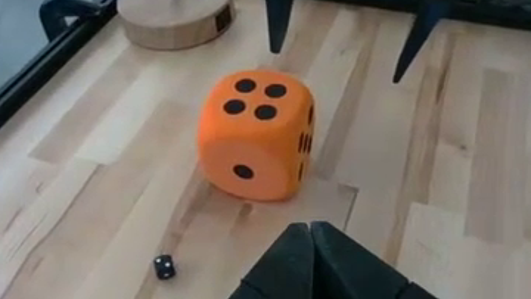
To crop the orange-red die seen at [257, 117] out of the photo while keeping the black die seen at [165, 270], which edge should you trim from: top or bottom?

top

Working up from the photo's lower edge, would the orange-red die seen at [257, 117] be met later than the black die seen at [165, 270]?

yes

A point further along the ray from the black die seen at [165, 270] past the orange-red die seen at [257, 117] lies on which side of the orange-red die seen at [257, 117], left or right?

right

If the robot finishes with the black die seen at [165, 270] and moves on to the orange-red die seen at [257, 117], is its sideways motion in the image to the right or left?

right

